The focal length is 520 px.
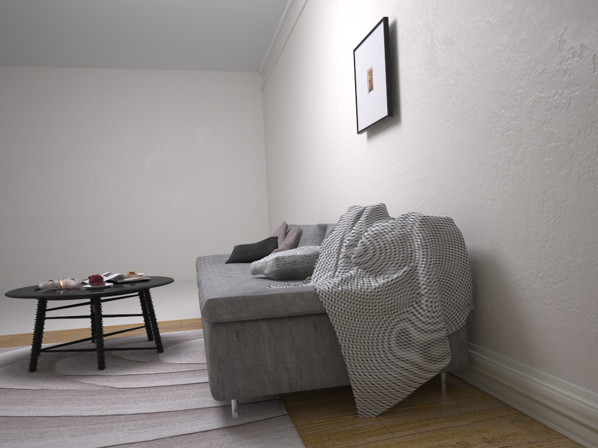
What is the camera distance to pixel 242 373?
1947 mm

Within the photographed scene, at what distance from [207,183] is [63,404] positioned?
19.5 ft

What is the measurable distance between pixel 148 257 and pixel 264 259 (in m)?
5.40

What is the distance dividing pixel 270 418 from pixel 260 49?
20.0 ft

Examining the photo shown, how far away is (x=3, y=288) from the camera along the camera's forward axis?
24.0 feet

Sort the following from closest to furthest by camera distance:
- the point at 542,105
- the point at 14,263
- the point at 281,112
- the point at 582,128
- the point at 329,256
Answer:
the point at 582,128 < the point at 542,105 < the point at 329,256 < the point at 281,112 < the point at 14,263

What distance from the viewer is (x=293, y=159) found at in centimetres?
605

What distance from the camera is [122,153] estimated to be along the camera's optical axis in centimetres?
772

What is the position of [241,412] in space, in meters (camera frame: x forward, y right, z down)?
(2.06, -0.31, 0.75)

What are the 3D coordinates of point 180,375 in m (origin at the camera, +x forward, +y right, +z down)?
(2.63, -0.71, 0.77)

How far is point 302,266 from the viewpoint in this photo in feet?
9.06

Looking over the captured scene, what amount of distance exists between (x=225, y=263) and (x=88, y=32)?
391cm

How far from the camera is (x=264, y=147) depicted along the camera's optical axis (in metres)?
8.23

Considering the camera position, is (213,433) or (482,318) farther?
(482,318)

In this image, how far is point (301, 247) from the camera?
2860 millimetres

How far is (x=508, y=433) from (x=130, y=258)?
690 centimetres

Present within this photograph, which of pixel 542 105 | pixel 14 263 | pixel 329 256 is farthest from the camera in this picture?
pixel 14 263

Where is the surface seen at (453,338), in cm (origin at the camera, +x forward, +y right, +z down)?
(216, 56, 47)

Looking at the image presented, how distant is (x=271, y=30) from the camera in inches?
256

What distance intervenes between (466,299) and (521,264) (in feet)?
1.03

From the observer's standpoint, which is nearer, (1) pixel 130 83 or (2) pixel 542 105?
(2) pixel 542 105

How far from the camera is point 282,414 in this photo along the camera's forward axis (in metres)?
2.02
